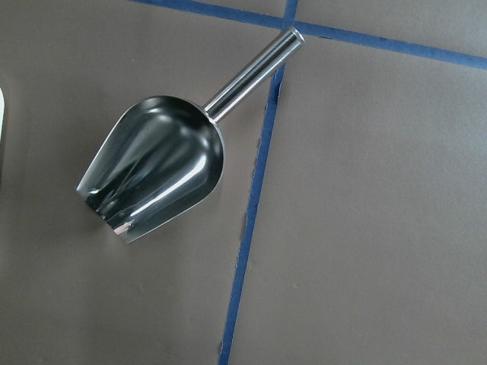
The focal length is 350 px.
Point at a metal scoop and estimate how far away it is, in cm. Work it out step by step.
Pixel: (157, 163)
Edge pixels: (102, 218), (292, 27)
Apparent size = √((292 - 102)² + (218 - 27)²) = 269 px
True size ≈ 23.3 cm
Depth = focal length · true size / apparent size = 350 · 23.3 / 269 = 30.3 cm
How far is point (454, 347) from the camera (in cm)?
36.4
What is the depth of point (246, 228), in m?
0.345
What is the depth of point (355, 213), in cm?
34.4
